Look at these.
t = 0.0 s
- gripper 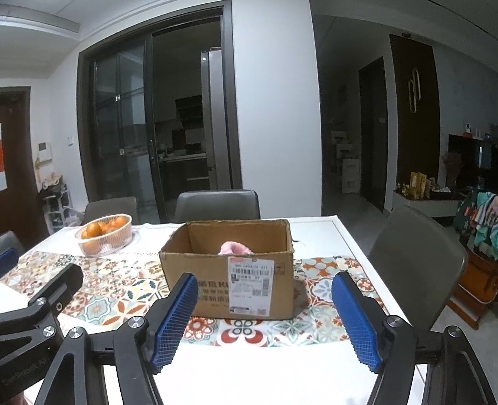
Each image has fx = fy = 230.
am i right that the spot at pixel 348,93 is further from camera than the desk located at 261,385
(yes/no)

yes

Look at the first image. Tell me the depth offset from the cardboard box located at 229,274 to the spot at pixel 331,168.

around 342 cm

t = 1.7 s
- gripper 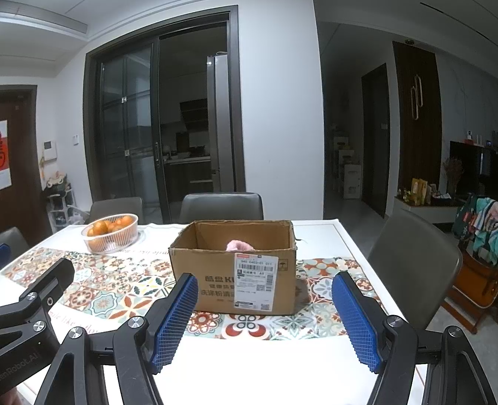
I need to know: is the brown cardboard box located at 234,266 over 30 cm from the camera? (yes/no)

yes

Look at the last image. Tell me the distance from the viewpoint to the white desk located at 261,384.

around 26 cm

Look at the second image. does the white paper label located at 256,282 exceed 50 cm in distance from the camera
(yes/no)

no

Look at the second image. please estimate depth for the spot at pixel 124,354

around 6 cm

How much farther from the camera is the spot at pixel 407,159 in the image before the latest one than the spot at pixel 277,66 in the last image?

70 cm

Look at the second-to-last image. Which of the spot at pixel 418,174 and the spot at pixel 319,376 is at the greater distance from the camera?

the spot at pixel 418,174

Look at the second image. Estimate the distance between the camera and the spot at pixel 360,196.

around 348 cm

